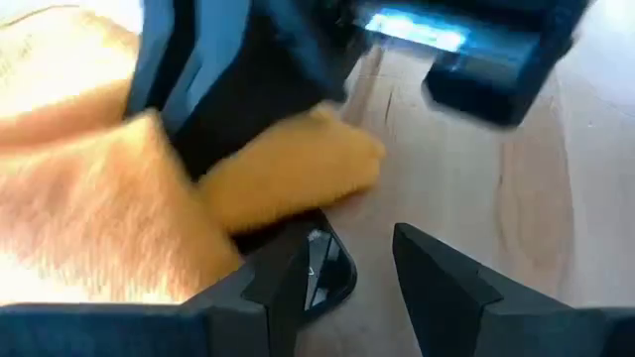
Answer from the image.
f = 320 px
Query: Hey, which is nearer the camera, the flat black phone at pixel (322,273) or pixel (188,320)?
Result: pixel (188,320)
